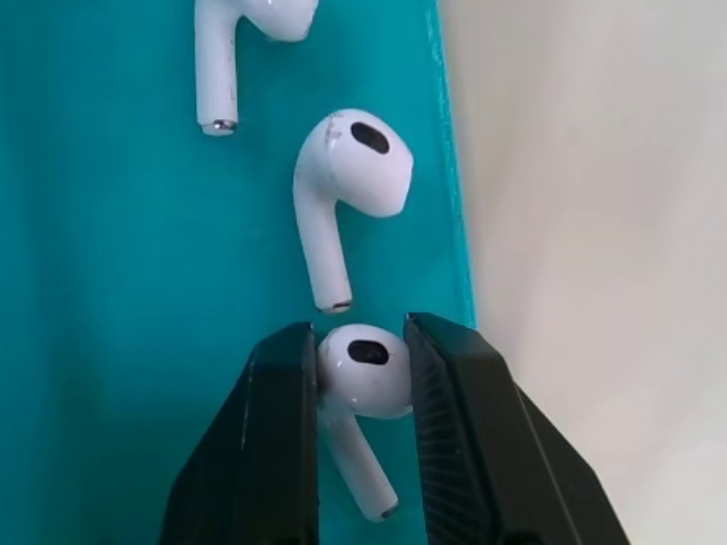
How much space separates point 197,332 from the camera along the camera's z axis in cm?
11.2

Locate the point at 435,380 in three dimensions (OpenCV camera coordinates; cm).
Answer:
(0.9, 1.4, 7.8)

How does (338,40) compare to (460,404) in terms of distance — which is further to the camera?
(338,40)

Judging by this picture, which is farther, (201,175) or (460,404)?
(201,175)

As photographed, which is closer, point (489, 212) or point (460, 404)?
point (460, 404)

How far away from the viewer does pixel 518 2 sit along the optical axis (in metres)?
0.122

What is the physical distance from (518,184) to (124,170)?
0.250 ft

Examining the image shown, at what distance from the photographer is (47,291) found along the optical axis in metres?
0.106

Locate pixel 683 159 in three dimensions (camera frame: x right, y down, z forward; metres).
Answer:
(0.067, -0.024, 0.132)

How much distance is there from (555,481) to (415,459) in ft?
0.182

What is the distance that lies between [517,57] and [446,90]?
0.052 ft

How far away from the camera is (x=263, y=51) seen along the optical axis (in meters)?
0.109

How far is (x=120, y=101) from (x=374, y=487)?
8.3 centimetres

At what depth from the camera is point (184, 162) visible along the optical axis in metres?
0.110

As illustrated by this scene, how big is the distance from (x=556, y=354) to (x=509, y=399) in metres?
0.065

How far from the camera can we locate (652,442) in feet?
0.448

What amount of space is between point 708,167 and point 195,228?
0.106m

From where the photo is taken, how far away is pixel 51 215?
10.9cm

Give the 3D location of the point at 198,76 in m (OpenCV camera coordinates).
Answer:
(-0.028, -0.033, 0.102)

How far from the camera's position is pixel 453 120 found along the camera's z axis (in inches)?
4.78

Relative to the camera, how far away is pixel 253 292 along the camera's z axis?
0.368 ft
